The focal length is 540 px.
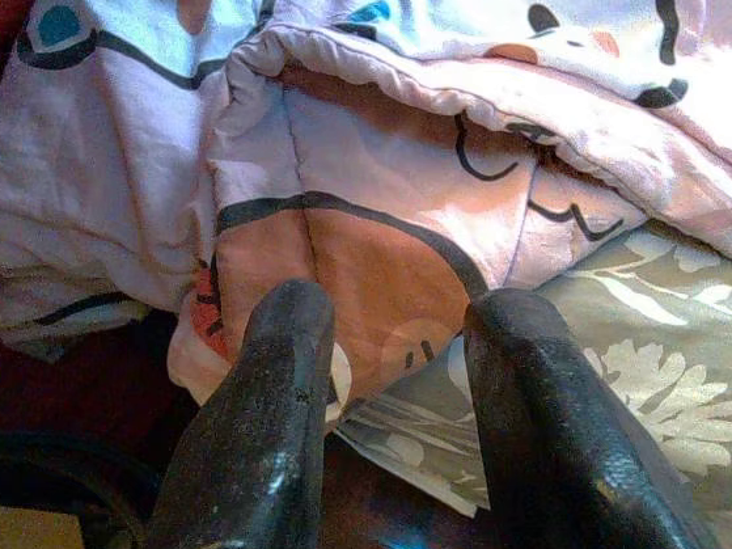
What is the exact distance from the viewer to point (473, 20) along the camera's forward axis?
29.6 cm

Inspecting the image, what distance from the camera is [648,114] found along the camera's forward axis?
0.270 metres

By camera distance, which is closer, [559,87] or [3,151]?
[559,87]

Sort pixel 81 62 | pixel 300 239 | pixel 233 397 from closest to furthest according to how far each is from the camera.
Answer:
pixel 233 397 < pixel 300 239 < pixel 81 62

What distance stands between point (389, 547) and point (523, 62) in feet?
1.854

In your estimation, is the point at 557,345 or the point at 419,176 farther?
the point at 419,176

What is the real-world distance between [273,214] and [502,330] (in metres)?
0.190

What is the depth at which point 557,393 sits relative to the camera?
0.212 ft

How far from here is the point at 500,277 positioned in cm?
25.0

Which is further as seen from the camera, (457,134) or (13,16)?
(13,16)

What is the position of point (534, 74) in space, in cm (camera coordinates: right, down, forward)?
(8.3, -9.9, 26.4)

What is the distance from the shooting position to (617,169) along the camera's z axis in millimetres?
261

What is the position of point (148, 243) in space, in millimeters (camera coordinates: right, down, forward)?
(-119, -17, 286)

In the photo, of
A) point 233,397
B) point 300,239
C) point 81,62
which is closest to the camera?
point 233,397

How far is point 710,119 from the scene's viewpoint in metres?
0.279

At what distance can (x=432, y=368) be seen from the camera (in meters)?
0.300

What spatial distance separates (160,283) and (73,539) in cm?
26.0

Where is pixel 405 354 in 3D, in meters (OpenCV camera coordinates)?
(0.018, 0.039, 0.256)

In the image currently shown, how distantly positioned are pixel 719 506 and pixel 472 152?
24.6 cm

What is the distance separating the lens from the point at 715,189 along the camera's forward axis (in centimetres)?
27.2

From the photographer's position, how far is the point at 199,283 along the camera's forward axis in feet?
0.859

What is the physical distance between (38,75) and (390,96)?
0.692ft
